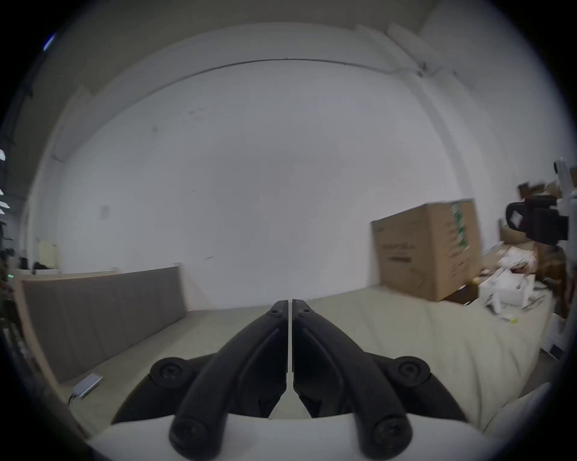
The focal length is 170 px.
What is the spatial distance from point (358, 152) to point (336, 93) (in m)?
0.875

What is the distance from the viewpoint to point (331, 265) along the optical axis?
1.199 meters

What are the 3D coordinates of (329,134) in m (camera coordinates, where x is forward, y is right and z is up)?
(1.388, 0.379, 0.897)

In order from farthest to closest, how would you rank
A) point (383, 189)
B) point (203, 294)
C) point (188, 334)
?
point (383, 189) > point (203, 294) > point (188, 334)

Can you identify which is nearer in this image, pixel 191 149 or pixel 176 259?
pixel 176 259

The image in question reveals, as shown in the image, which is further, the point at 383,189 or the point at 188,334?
the point at 383,189

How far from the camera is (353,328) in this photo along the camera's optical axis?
0.663 meters

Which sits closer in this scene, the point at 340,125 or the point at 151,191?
the point at 151,191

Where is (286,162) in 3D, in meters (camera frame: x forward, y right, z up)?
(1.321, -0.018, 0.563)

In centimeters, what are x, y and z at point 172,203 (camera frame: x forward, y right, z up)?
(122.6, -98.9, 23.5)

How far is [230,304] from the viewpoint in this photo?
112.4 centimetres

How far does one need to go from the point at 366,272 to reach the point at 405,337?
0.775 m

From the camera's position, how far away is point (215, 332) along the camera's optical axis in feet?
2.491

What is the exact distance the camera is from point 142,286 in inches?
27.44

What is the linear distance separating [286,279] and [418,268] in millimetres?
847

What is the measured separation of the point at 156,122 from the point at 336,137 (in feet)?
6.912

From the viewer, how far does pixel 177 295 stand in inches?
40.16

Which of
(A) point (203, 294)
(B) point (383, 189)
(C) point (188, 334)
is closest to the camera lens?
(C) point (188, 334)

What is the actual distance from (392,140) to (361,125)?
363 millimetres

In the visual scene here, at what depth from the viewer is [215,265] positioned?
1.165 metres

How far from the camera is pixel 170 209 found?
1218 millimetres

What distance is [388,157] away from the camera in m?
1.378

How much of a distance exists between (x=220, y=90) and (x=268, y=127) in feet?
3.177
